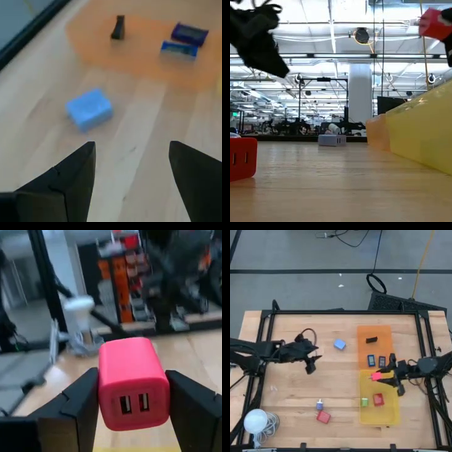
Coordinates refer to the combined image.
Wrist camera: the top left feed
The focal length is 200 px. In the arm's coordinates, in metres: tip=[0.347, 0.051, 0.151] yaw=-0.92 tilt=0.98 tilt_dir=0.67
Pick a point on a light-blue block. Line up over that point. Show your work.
Light-blue block: pixel (90, 109)
Spot straight below the gripper: (126, 210)
Offset right in the picture: about -0.045 m
Offset up in the picture: about 0.122 m
Picture right, in the arm's axes = (cos(yaw), sin(yaw)) = (cos(-0.92), sin(-0.92)) = (0.606, -0.796)
Picture up, in the arm's axes = (-sin(yaw), cos(yaw)) = (0.796, 0.606)
Move = offset right * picture right + offset up * picture up = -0.045 * (0.606, -0.796) + 0.122 * (0.796, 0.606) = (0.070, 0.110) m
Target = tip + move = (0.347, 0.051) + (0.070, 0.110) = (0.417, 0.161) m
Distance to move = sqrt(0.070^2 + 0.110^2) = 0.130 m
Lined up already (within 0.02 m)? 0.130 >= 0.02, so no
